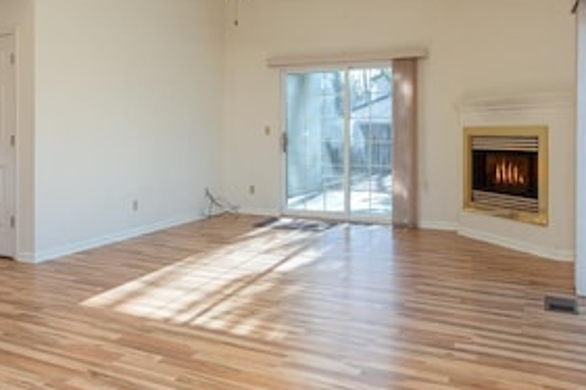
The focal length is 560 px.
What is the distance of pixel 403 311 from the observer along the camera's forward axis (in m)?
3.77

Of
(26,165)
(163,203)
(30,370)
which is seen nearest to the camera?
(30,370)

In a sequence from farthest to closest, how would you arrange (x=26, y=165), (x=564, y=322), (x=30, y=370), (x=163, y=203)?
(x=163, y=203) > (x=26, y=165) > (x=564, y=322) > (x=30, y=370)

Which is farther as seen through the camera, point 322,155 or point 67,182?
point 322,155

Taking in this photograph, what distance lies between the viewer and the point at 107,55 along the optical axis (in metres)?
5.50

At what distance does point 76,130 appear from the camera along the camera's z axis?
5.20 metres

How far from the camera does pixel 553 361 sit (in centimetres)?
305

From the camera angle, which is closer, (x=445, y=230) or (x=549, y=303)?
(x=549, y=303)

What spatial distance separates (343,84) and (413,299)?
3803 mm

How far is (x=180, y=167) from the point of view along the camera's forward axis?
22.5 feet

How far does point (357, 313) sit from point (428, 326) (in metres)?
0.44

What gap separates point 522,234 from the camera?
570 cm

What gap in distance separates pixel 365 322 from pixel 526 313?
3.49ft

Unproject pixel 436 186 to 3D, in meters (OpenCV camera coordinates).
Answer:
(1.67, -0.14, 6.75)

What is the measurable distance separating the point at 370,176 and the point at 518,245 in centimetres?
204

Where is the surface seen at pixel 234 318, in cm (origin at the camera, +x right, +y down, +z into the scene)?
(-39, 75, 360)

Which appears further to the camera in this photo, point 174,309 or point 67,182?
point 67,182

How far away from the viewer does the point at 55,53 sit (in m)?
4.85

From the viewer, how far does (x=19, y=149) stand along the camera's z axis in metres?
4.83

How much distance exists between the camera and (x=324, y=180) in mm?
7449

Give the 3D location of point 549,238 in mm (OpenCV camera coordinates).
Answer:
(2339, 362, 5397)

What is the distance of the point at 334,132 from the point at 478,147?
1878 mm

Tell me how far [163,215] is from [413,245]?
9.43 feet
